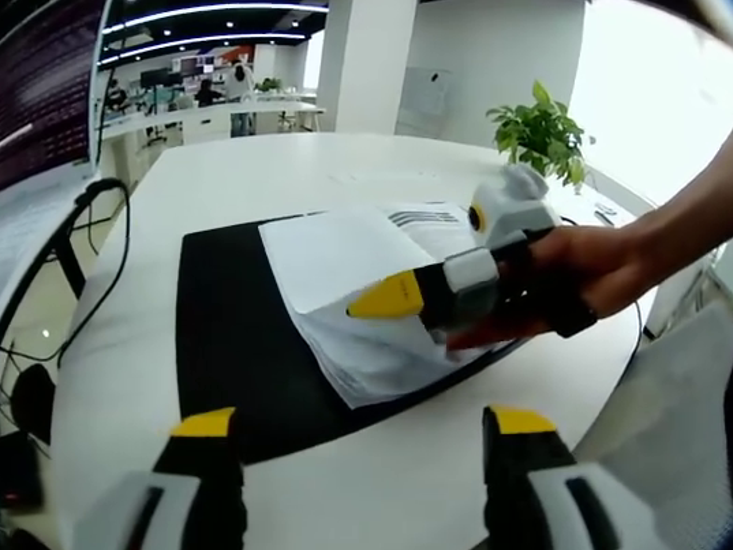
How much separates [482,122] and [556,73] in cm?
100.2

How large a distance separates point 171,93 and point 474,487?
19.684 ft

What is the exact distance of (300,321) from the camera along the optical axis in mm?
252

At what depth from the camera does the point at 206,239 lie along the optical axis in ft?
1.121

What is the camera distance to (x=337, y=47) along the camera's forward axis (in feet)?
7.228

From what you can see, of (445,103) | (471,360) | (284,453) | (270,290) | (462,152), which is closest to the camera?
(284,453)

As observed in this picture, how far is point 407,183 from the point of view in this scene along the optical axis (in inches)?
24.23

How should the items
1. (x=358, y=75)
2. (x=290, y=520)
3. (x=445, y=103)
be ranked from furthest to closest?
(x=445, y=103), (x=358, y=75), (x=290, y=520)

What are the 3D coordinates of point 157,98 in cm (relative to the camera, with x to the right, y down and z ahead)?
(-372.5, -320.4, 340.2)

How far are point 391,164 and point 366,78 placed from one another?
2.367 metres

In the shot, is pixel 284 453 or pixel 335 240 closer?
pixel 284 453

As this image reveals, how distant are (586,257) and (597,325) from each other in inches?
9.09

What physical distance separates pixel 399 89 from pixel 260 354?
320.7 centimetres

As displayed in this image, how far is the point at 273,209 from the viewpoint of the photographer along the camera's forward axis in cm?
43.1

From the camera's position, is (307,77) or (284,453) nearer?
(284,453)

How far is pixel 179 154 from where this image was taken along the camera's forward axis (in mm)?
704

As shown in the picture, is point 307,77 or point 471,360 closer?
point 471,360

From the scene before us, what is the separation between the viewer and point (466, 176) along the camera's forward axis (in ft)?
2.526

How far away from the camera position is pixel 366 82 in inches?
95.77

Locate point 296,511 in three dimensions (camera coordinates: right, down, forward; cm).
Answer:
(-4.2, 14.3, 12.7)

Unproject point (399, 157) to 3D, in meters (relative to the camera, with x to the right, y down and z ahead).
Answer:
(0.099, -0.355, 0.816)

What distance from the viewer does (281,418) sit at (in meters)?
0.178

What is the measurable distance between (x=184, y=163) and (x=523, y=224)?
2.601ft
